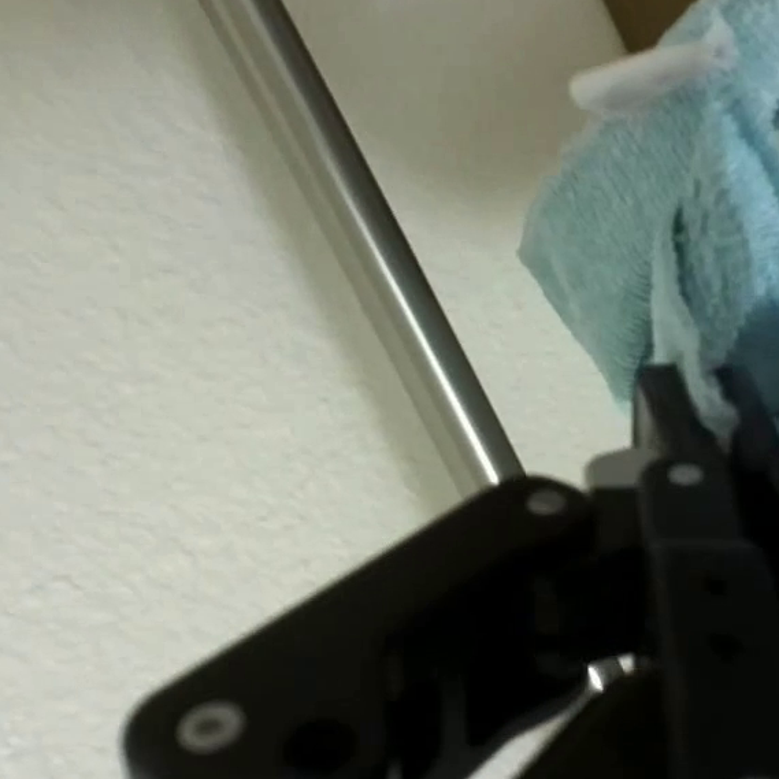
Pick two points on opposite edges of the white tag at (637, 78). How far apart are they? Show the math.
Physical span ≈ 2.7 cm
Opposite edges: (575, 103), (732, 41)
Span in the image = sqrt((732 - 575)^2 + (103 - 41)^2) = 169 px
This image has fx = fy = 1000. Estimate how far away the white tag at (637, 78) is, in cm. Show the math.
Distance = focal length * physical span / span in the image = 1000 * 2.7 / 169 = 16.0 cm
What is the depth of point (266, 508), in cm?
30.9
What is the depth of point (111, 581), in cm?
27.3
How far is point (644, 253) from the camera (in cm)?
16.5
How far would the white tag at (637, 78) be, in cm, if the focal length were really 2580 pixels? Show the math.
Distance = focal length * physical span / span in the image = 2580 * 2.7 / 169 = 41.2 cm
